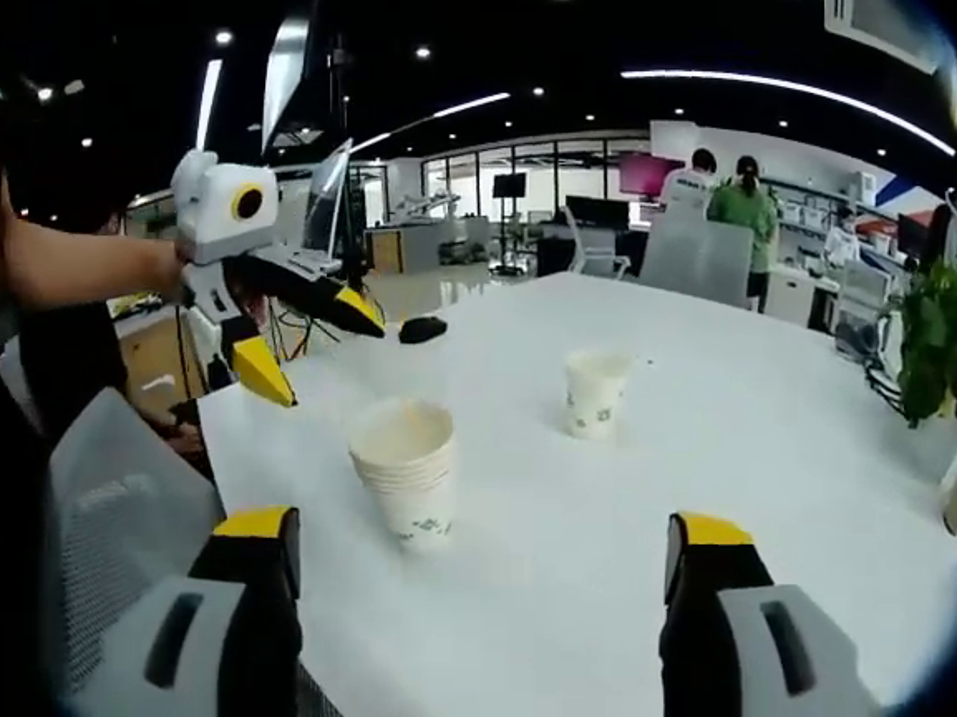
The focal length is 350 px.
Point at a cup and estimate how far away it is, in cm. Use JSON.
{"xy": [596, 372], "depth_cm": 34.9}
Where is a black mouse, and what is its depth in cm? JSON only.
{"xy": [425, 327], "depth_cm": 66.5}
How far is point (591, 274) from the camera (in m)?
2.268
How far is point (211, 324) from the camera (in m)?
0.170
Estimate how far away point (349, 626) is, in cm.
17.4
